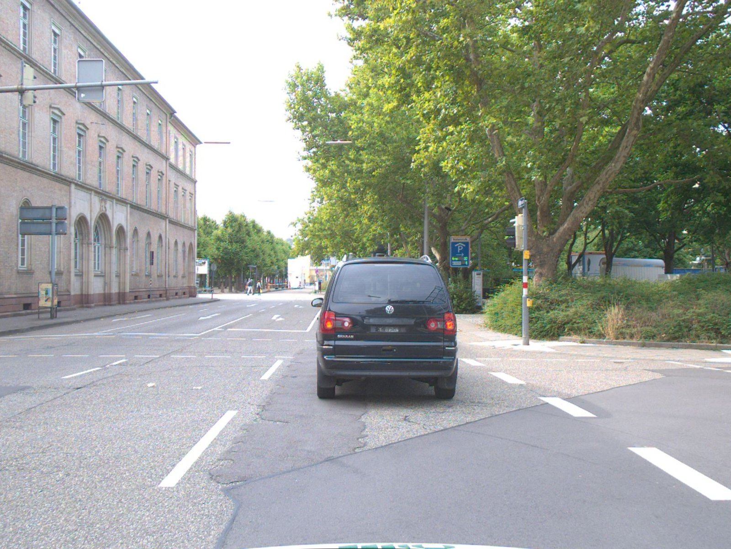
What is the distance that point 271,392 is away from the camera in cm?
987

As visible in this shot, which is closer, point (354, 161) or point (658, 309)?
point (658, 309)

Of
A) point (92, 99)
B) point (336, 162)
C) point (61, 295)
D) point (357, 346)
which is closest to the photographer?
point (357, 346)

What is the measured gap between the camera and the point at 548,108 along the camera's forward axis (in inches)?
762

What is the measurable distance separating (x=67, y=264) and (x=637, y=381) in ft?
96.9

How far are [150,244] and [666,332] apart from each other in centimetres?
3941

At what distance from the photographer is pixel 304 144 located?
1606 inches

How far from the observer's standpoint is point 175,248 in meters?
59.7

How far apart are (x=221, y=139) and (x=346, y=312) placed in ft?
102

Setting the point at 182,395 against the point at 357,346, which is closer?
the point at 357,346

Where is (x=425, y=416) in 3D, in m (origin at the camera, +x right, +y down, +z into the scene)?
(0.65, 1.47, 8.06)

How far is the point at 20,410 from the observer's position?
27.8ft

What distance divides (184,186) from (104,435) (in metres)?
57.5

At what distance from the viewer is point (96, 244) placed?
38.2 m

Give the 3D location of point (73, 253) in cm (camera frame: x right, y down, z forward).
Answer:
(-1394, -94, 3512)

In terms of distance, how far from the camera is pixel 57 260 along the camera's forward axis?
3382 centimetres

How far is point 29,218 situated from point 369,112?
51.0 ft

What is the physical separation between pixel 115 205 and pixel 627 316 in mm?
31503

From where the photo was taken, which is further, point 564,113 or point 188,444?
point 564,113

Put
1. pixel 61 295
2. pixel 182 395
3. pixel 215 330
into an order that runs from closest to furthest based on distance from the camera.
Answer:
pixel 182 395 < pixel 215 330 < pixel 61 295

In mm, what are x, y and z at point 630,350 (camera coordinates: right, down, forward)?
(6008, 1637, 16778)

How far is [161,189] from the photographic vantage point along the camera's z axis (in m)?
53.5

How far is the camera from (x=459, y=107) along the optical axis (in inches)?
864
